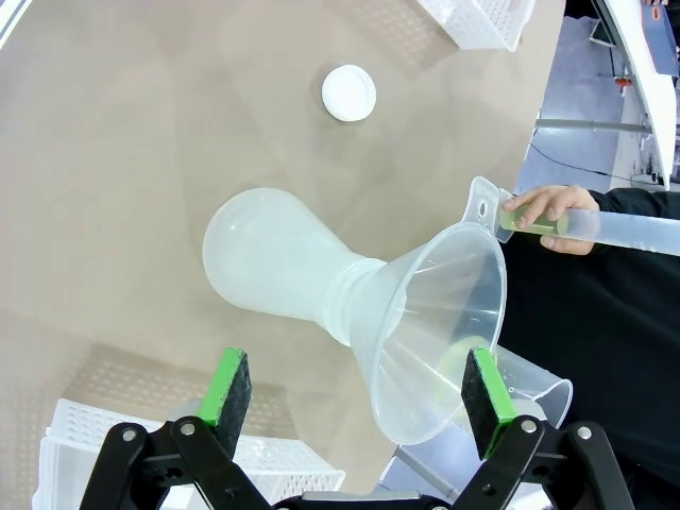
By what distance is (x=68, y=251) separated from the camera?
0.244m

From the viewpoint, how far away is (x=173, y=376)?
310 millimetres

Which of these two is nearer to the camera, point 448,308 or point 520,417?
point 520,417

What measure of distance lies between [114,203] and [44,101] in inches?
4.06

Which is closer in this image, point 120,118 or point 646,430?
point 120,118

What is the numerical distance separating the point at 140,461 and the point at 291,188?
28.3 cm

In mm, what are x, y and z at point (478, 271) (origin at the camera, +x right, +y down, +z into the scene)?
(67, 6, 182)

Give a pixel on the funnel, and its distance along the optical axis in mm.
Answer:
(441, 338), 196 mm

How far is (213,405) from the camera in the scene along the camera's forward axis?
104mm

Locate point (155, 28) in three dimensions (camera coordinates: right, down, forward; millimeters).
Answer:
(-149, -184, 241)

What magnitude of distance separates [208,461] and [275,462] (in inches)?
11.35

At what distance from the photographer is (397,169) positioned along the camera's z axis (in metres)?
0.395

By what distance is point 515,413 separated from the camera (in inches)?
3.85

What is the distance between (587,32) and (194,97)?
10.538 feet

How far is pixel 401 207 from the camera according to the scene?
1.338 feet

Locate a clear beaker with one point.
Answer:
(528,386)

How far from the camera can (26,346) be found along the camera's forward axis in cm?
23.2

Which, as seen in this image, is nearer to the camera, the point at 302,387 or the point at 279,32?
the point at 279,32

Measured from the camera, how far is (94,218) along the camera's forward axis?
251 mm
